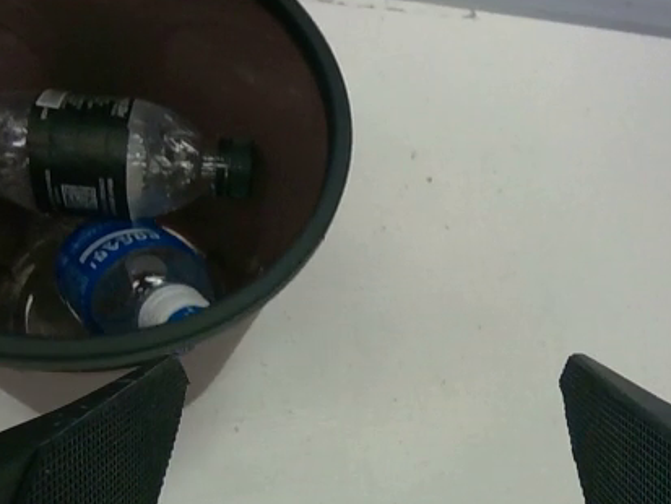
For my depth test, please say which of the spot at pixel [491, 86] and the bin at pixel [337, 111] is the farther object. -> spot at pixel [491, 86]
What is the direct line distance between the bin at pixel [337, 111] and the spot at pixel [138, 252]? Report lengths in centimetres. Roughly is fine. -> 12
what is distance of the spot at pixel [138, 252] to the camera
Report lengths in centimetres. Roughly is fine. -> 31
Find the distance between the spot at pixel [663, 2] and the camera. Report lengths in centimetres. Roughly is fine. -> 74
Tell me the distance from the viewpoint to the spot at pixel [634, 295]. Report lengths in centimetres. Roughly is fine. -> 57
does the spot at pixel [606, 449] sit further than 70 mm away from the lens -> yes
